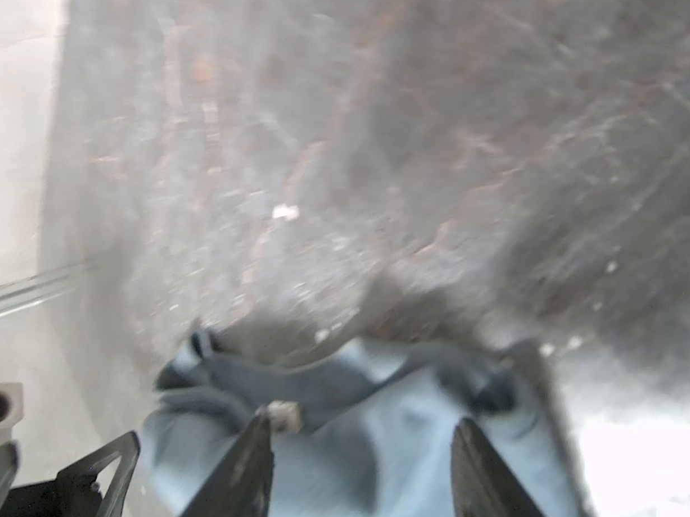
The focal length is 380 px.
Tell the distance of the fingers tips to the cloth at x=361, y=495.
The cloth at x=361, y=495 is 4.8cm away.
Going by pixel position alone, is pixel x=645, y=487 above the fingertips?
No.
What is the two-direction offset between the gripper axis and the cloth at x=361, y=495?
Move 0.1cm to the right and 4.7cm down.
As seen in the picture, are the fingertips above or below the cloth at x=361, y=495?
The fingertips appear above the cloth at x=361, y=495 in the picture.
